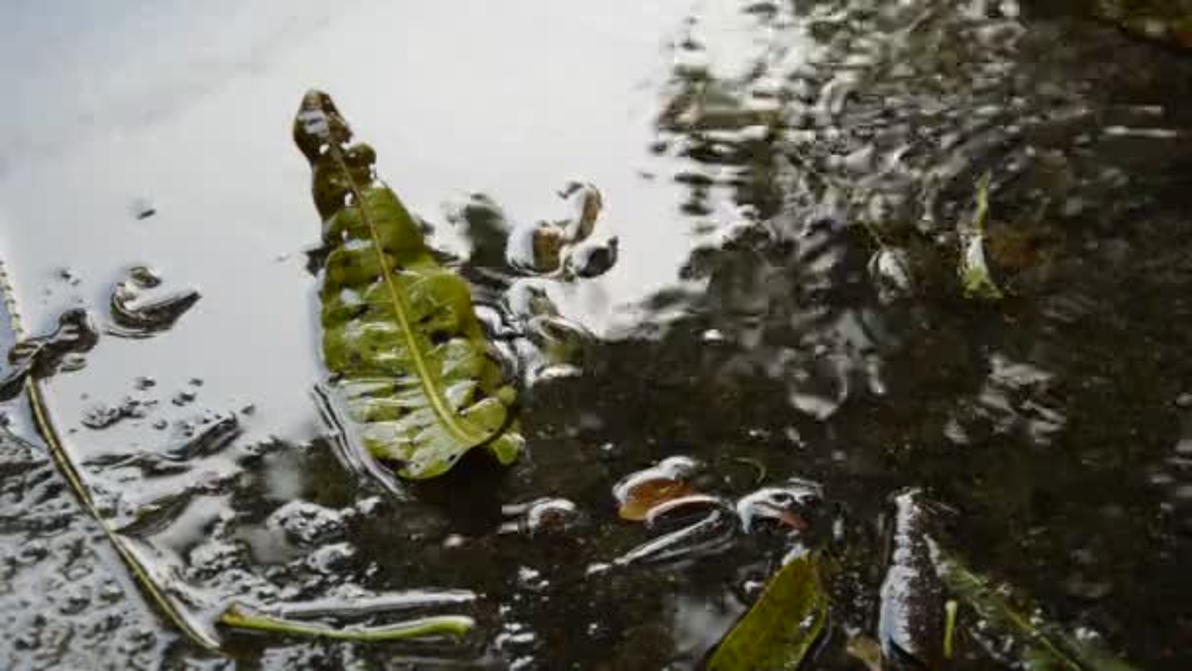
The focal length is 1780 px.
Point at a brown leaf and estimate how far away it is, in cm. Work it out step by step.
Position in the image: (651, 497)
Endpoints: (618, 511), (687, 483)
Apparent span = √((687 - 618)² + (511 - 483)²) = 74 px
True span ≈ 1.8 cm
Depth = focal length · true span / apparent span = 1780 · 1.8 / 74 = 43.3 cm
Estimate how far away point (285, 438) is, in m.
0.46
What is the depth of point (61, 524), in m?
0.44
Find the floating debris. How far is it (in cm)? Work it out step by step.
Position in the image: (146, 305)
Endpoints: (112, 310), (198, 295)
Apparent span = √((198 - 112)² + (310 - 295)²) = 87 px
True span ≈ 2.4 cm
Depth = focal length · true span / apparent span = 1780 · 2.4 / 87 = 49.1 cm
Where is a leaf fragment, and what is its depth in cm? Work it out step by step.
Position in the image: (397, 318)
Endpoints: (306, 95), (451, 464)
Apparent span = √((451 - 306)² + (464 - 95)²) = 396 px
True span ≈ 10.4 cm
Depth = focal length · true span / apparent span = 1780 · 10.4 / 396 = 46.7 cm
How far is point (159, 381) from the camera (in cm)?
47.2
